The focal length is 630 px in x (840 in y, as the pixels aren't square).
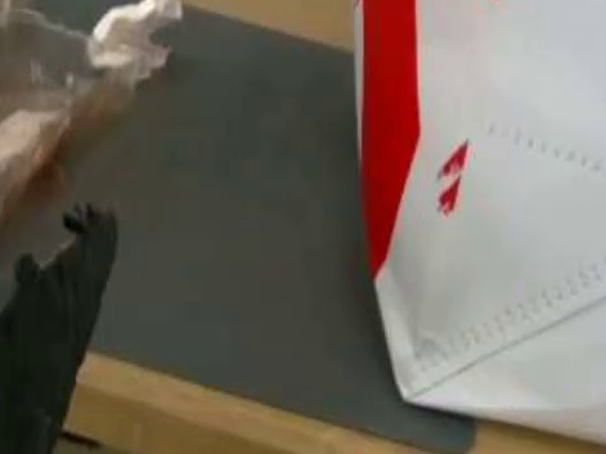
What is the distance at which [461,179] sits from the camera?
24.4cm

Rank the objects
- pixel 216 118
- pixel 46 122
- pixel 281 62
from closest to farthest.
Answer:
1. pixel 46 122
2. pixel 216 118
3. pixel 281 62

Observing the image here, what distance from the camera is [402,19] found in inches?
9.87

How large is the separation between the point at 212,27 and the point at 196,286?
311 millimetres

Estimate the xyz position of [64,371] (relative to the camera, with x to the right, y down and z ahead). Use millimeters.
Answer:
(-42, 19, 112)

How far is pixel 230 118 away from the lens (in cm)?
45.7

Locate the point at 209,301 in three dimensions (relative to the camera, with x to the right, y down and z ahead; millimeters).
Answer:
(-46, 28, 312)

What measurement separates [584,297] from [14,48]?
377 millimetres

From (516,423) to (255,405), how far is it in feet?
0.397

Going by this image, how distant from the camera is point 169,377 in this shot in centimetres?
27.3

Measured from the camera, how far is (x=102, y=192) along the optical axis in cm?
35.6

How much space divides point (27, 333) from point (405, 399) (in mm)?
207

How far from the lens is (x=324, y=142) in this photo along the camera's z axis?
46.1cm

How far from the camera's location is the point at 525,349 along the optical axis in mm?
261

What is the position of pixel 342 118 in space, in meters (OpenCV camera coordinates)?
(0.032, -0.064, 0.498)

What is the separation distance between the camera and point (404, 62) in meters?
0.252

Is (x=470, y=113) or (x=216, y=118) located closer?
(x=470, y=113)

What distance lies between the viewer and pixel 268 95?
500mm

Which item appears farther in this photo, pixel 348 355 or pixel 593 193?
pixel 348 355

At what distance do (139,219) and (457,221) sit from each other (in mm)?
180

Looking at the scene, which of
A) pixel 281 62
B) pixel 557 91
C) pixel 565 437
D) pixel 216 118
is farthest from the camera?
pixel 281 62

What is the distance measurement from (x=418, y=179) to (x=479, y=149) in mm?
27

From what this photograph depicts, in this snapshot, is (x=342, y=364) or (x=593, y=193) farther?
(x=342, y=364)
